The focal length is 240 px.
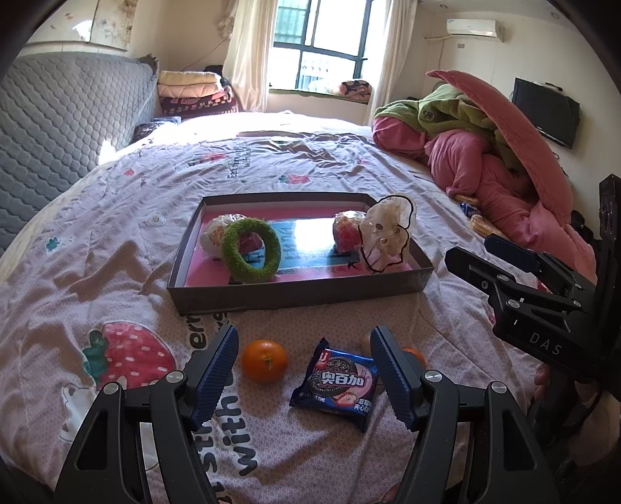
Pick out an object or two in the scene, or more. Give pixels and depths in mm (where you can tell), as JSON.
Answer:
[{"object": "green fuzzy ring", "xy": [251, 250]}, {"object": "tangerine", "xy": [265, 360], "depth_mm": 178}, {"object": "shallow grey cardboard tray", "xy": [303, 291], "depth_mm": 238}, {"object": "bedspread", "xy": [349, 163], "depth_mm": 669}, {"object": "walnut", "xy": [368, 342]}, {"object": "wrapped snack", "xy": [213, 234], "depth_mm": 264}]

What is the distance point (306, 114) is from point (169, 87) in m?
1.710

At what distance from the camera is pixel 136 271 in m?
0.262

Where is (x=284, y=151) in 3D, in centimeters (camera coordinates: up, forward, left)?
(36.8, 70.2, 7.1)

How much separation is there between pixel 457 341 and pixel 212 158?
2.225ft

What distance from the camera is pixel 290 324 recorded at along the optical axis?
0.231 m

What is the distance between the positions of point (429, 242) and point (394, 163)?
1.563 feet

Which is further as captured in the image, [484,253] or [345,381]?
[484,253]

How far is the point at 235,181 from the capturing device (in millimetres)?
494

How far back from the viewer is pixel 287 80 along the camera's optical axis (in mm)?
2638

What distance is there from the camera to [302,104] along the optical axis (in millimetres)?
2387

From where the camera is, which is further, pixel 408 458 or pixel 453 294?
pixel 453 294

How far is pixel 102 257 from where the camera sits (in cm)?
25.4

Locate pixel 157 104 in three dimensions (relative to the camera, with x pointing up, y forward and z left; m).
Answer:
(1.191, 1.204, 1.097)

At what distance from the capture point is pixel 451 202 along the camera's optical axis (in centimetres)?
58.9

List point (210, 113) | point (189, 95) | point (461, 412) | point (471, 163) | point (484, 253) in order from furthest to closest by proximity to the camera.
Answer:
1. point (210, 113)
2. point (189, 95)
3. point (471, 163)
4. point (484, 253)
5. point (461, 412)

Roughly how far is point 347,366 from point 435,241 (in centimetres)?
30.9

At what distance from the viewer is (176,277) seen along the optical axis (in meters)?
0.232
